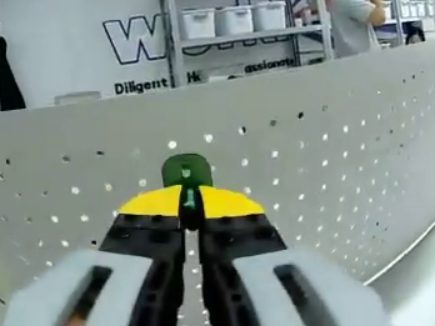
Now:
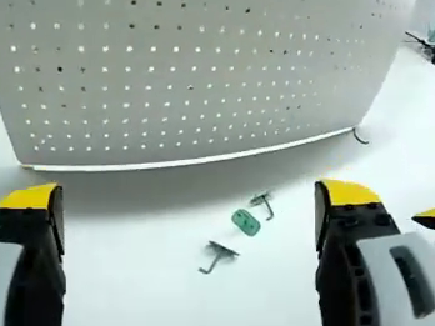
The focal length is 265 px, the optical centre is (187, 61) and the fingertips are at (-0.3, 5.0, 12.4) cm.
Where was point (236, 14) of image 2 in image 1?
[289, 182]
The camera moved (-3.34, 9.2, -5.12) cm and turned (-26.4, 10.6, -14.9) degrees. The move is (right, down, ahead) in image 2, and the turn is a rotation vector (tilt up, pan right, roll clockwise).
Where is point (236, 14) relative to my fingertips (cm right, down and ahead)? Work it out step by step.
Match in image 1: (289, 182)
Lens distortion: too large to triangulate
Depth by eye ≈ 29.4 cm
Right of the camera ≈ 5.6 cm
Down from the camera ≈ -5.4 cm
Offset = (right, down, depth) - fingertips = (5.6, -5.4, 29.4) - (-0.3, 5.0, 12.4) = (5.9, -10.4, 17.0) cm
Would the fingertips close on that exact spot? no
